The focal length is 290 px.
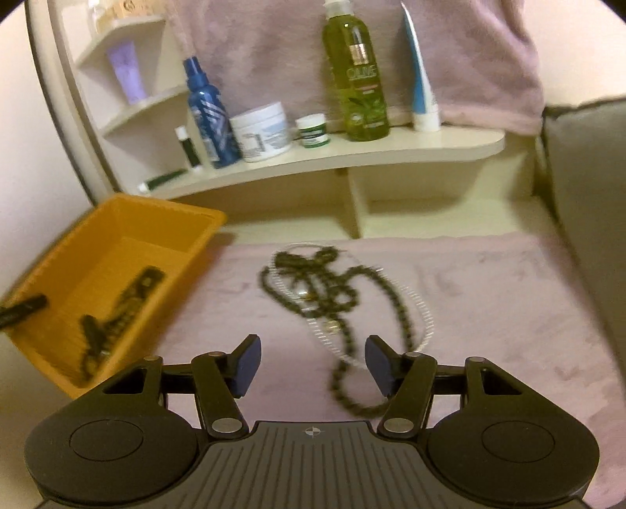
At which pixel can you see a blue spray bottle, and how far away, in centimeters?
(211, 114), 30.5 centimeters

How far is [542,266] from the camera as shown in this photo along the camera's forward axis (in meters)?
0.211

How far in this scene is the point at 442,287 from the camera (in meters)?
0.232

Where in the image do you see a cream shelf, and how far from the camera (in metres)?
(391, 151), 0.242 metres

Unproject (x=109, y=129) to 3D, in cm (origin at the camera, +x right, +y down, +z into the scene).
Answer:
(-29.0, -20.1, 31.4)

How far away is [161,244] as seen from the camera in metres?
0.391

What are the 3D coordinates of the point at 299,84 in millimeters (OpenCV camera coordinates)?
(-12, -215, 294)

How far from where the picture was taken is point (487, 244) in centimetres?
25.5

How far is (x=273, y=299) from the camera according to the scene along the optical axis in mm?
279

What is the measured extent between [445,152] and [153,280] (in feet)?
1.150

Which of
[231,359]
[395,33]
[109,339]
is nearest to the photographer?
[231,359]

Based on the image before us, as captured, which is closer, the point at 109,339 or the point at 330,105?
the point at 109,339

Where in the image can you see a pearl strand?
(423,313)

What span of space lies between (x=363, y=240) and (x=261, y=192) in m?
0.195

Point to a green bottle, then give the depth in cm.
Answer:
(356, 78), 23.5 cm

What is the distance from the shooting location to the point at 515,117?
226 mm

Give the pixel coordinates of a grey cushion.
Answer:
(587, 204)

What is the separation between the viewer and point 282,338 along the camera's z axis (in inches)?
9.43

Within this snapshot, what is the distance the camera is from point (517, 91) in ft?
0.690

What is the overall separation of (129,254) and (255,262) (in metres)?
0.211

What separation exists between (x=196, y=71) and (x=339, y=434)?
38.2cm

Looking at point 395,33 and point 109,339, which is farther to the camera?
point 109,339

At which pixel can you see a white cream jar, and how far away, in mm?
(262,131), 294 mm
